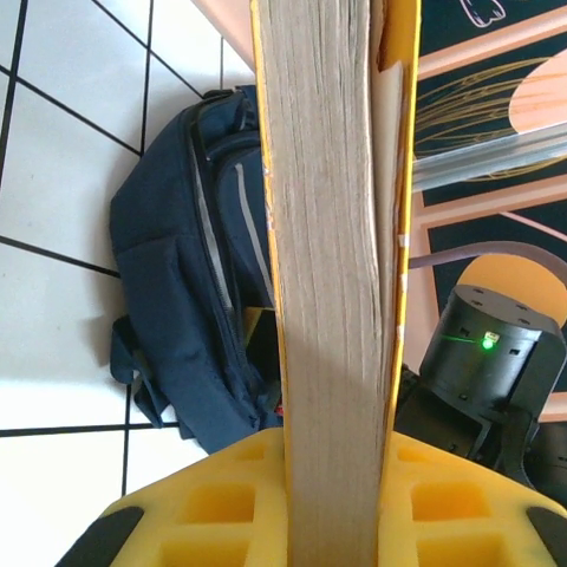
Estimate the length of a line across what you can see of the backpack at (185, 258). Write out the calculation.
True size ≈ 23.5 cm
Endpoints: (174, 118), (200, 446)
Size in pixels = sqrt((200 - 174)^2 + (446 - 118)^2) = 329 px
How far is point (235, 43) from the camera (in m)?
0.52
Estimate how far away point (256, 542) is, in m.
0.06
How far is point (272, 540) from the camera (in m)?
0.06
